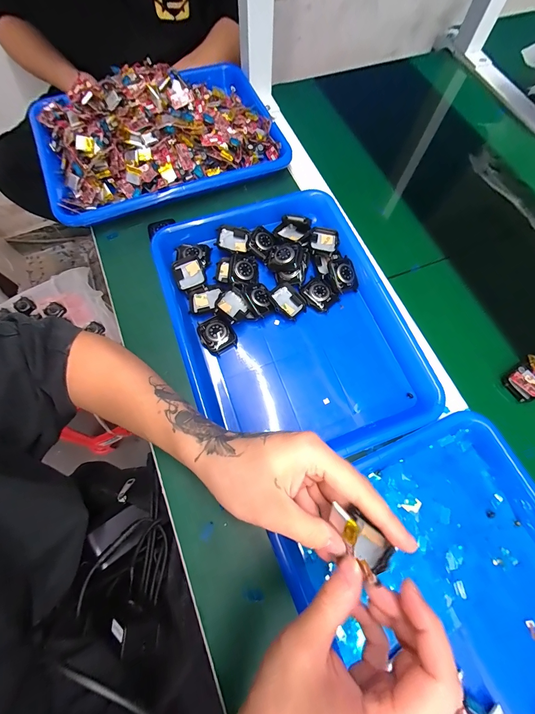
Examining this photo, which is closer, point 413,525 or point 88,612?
point 413,525

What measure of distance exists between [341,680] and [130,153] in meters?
0.557

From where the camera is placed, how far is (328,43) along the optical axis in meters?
1.027

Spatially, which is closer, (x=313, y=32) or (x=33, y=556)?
(x=33, y=556)

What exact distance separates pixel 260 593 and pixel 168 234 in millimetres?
408

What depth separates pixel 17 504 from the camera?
0.827 ft

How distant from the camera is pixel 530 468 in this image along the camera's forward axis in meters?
0.540

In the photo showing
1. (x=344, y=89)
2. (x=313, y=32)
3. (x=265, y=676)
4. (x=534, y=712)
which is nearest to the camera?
(x=265, y=676)

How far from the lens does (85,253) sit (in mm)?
1248

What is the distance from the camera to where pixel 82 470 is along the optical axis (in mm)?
464

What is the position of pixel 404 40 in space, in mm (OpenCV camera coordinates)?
(525, -1207, 1133)

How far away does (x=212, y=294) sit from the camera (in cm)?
37.3

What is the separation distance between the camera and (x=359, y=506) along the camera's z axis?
0.186 meters

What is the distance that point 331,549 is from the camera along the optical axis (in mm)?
205

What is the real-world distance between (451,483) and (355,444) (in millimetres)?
108

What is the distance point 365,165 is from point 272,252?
0.562m

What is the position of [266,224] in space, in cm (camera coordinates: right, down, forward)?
(-0.1, -18.3, 41.1)

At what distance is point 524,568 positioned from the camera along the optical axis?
0.280 m

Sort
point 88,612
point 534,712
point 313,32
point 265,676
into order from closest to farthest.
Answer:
point 265,676, point 534,712, point 88,612, point 313,32

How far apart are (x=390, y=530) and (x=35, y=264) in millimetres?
1551

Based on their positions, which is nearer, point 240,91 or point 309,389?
point 309,389

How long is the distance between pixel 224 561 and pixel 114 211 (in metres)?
0.427

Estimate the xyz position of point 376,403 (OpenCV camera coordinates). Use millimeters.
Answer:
(124, 53, 336)
